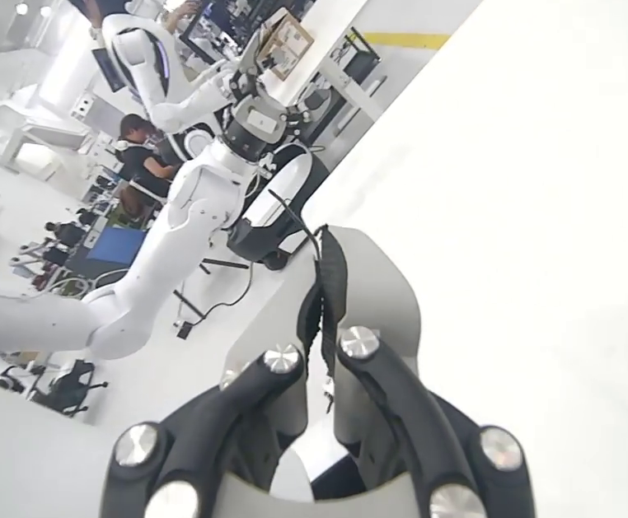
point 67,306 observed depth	24 inches
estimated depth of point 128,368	141 inches
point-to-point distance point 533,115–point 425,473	19 inches
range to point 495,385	12 inches
